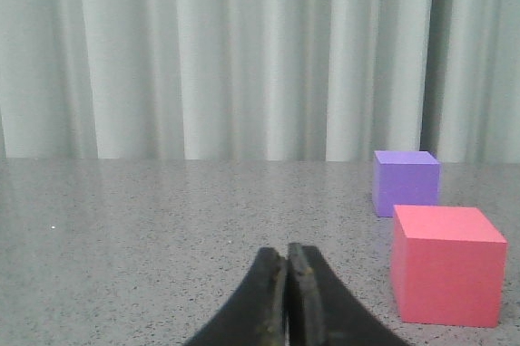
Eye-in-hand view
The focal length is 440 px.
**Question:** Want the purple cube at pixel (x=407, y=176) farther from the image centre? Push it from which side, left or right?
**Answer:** left

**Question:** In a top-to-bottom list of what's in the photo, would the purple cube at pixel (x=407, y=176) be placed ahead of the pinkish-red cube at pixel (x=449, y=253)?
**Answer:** yes

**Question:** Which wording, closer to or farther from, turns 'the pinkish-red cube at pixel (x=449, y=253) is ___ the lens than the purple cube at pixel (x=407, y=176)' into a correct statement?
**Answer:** closer to

